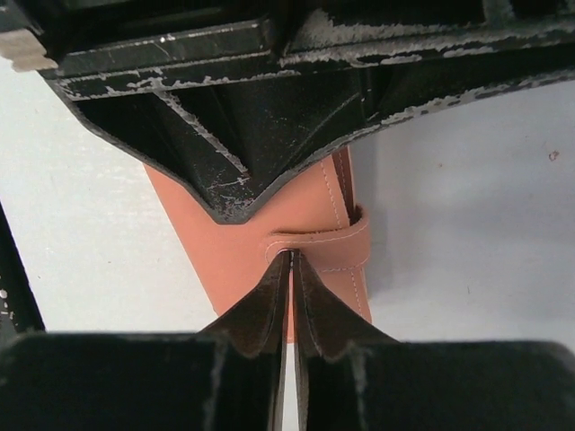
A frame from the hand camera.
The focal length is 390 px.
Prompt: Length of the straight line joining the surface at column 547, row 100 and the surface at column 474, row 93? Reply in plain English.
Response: In the real scene, the surface at column 547, row 100 and the surface at column 474, row 93 are separated by 4.5 inches, point to point.

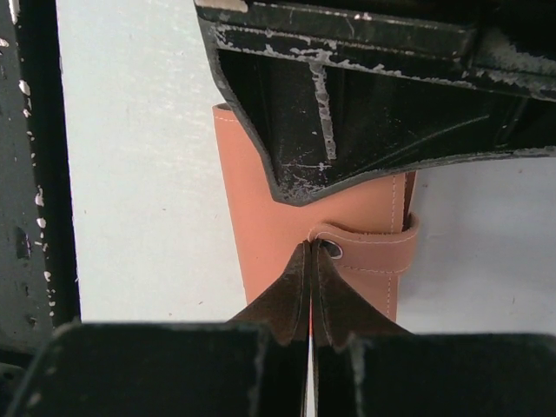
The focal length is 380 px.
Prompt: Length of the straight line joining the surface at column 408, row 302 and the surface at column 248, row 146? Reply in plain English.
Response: In the real scene, the surface at column 408, row 302 and the surface at column 248, row 146 are separated by 4.6 inches, point to point.

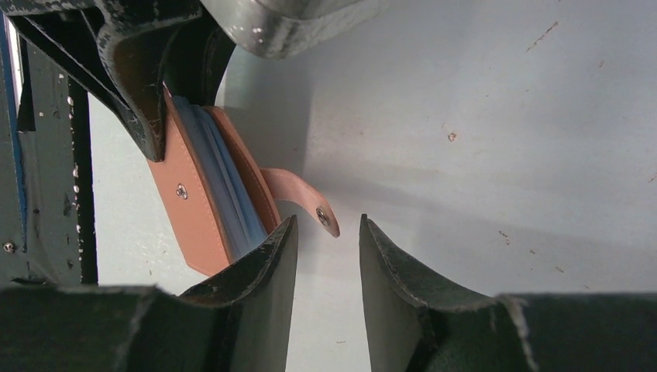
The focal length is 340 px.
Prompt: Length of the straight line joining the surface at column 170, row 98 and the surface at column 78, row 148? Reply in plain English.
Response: In the real scene, the surface at column 170, row 98 and the surface at column 78, row 148 are separated by 6.5 inches, point to point.

